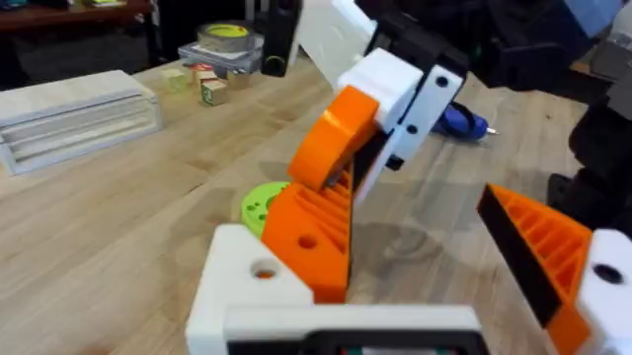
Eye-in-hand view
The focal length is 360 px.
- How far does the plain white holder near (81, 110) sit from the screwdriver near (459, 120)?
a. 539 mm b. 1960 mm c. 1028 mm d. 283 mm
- a
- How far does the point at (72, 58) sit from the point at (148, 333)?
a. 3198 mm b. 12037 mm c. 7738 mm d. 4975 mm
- a
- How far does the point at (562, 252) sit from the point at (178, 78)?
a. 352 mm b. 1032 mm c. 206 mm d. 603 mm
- d
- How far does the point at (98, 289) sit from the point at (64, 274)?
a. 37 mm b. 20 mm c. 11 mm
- a
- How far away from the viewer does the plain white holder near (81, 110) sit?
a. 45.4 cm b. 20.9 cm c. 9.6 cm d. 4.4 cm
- a
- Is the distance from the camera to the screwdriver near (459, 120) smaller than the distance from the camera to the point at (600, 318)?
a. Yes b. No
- b
